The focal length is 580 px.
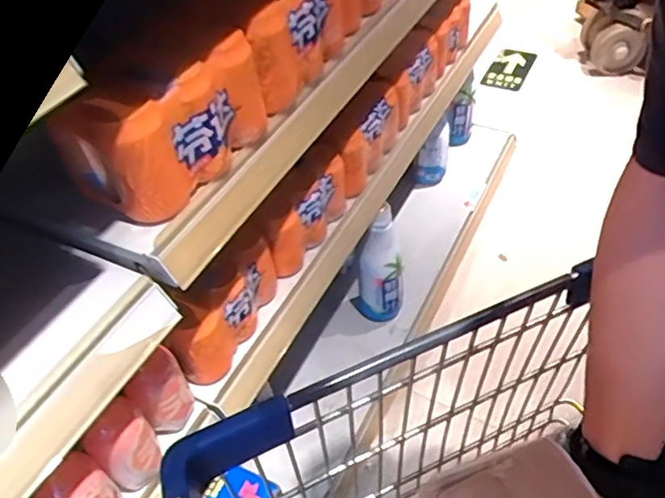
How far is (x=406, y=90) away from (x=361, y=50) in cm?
27.8

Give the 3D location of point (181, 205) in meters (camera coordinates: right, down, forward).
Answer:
(-0.147, -0.043, 0.566)

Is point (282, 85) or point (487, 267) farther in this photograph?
point (487, 267)

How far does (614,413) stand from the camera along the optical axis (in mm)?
372

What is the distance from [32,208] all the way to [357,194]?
0.528m

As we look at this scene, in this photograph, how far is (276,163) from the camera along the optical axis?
64.2 cm

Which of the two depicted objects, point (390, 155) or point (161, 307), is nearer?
point (161, 307)

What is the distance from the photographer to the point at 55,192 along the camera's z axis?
0.581 meters

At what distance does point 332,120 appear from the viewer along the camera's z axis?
725 mm

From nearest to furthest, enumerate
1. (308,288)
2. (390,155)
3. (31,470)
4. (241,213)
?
(31,470), (241,213), (308,288), (390,155)

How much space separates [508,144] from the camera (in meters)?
1.607

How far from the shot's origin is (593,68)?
2.122 meters

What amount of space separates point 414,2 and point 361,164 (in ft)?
0.855

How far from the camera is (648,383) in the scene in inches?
14.00

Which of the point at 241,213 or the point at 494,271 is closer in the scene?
the point at 241,213

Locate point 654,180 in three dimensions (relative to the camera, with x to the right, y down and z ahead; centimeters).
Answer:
(18.5, -4.0, 33.5)

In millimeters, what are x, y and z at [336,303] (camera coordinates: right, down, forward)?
(8, 120, 1282)

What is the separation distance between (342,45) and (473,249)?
858 mm

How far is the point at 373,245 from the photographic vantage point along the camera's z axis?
1.108m

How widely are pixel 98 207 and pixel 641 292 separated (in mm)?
499

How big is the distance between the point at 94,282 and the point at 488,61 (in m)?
1.979

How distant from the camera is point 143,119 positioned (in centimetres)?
48.7

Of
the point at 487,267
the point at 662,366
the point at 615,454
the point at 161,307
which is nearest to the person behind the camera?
the point at 662,366
